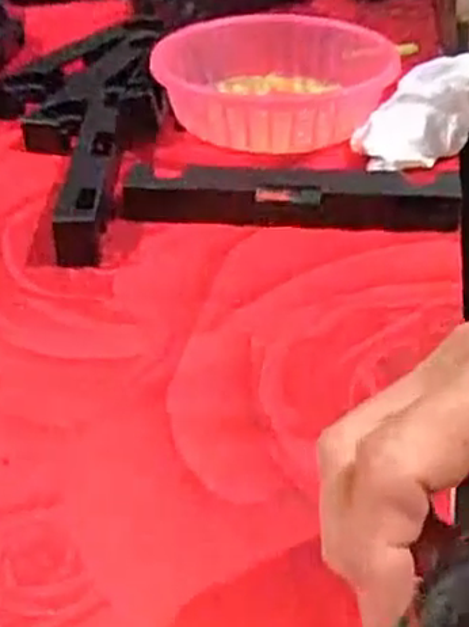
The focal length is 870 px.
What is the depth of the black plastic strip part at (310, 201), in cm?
51.4
